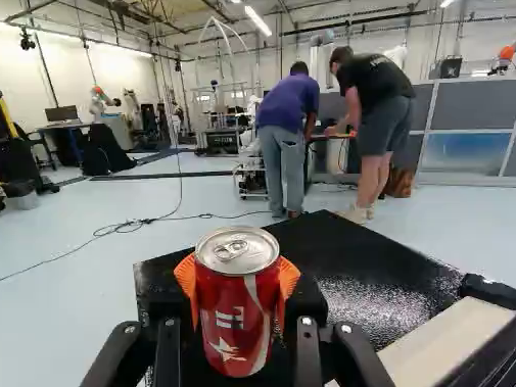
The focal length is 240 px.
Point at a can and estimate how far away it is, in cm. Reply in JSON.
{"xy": [236, 258], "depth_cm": 16.0}
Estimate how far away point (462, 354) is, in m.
0.25
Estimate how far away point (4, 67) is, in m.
4.90
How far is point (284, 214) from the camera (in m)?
2.54
